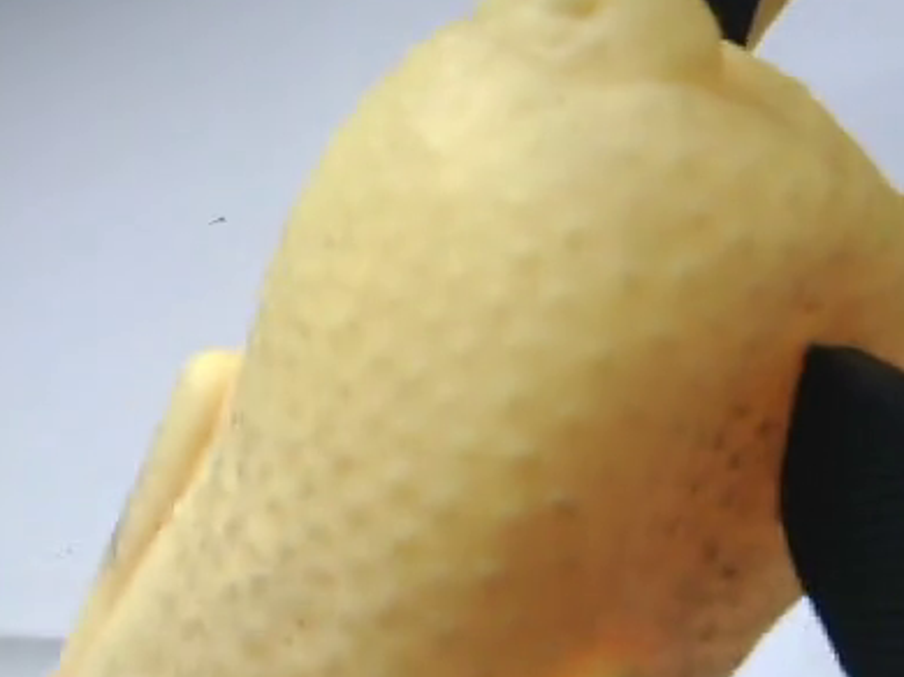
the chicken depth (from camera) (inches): 4
